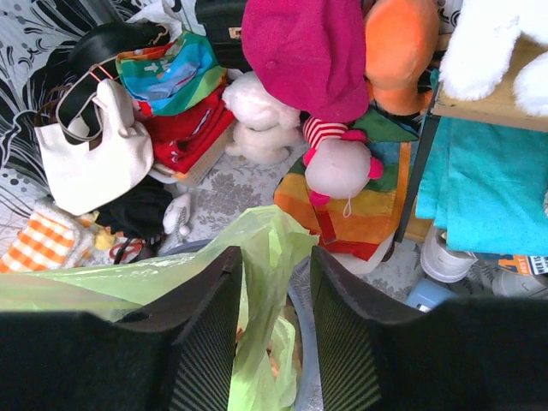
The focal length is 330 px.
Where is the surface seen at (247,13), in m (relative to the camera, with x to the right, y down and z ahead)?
(-0.036, -0.253, 0.423)

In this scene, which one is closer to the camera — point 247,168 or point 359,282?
point 359,282

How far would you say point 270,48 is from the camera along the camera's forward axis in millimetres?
418

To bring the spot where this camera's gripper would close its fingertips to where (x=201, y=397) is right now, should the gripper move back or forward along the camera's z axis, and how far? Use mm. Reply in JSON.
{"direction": "back", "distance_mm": 74}

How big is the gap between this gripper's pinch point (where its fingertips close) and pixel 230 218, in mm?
594

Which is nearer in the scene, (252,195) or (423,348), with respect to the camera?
(423,348)

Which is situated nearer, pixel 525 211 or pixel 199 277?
pixel 199 277

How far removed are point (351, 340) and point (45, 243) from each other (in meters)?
0.849

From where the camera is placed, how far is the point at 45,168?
0.740 m

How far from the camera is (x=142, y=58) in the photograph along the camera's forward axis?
67.9cm

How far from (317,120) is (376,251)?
269mm

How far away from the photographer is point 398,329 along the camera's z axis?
42 mm

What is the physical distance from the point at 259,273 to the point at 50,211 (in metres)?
0.783

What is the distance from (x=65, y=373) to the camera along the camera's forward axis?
0.033m

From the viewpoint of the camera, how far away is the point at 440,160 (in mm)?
398

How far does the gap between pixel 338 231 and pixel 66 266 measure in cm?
59.3

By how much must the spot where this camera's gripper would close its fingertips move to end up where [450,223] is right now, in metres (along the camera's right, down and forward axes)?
(0.193, -0.004, 0.214)

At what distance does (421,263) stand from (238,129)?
1.445ft

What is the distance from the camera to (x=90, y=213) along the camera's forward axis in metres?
0.767

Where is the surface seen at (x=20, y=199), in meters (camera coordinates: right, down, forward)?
(-0.596, -0.024, 0.767)

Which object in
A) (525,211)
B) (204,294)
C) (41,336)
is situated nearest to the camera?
(41,336)

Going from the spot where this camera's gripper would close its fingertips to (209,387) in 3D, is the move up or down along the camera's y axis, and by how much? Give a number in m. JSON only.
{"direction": "down", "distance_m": 0.025}

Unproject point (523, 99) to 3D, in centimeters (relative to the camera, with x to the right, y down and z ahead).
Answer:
(19.9, -8.8, 26.3)

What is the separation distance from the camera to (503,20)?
0.239 metres

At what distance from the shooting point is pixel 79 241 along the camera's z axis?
73.2 cm

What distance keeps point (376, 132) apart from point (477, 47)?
383 millimetres

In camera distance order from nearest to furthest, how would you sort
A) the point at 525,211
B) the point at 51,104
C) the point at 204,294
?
the point at 204,294
the point at 525,211
the point at 51,104
